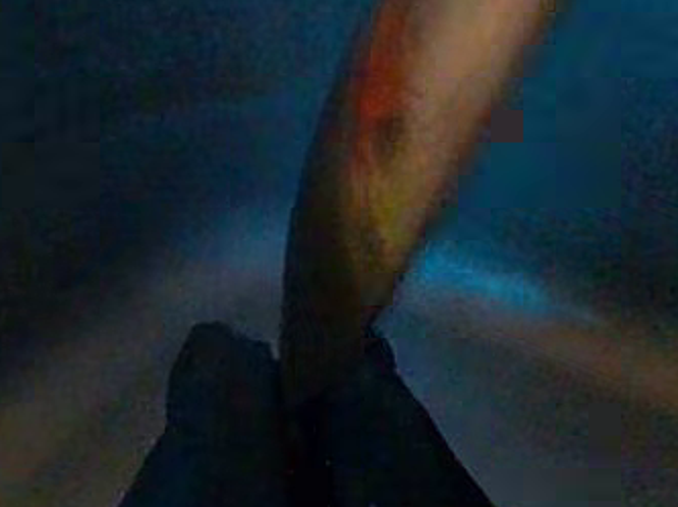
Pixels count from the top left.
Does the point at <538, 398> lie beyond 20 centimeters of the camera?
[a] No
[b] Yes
[b]
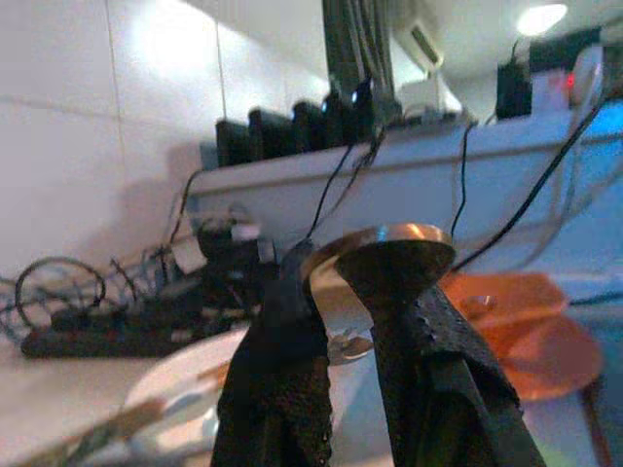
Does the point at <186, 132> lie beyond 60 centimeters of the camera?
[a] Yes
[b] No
[a]
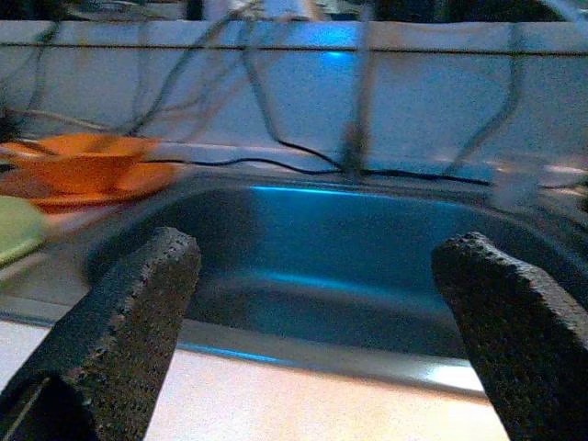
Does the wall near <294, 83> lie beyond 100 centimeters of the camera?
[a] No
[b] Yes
[a]
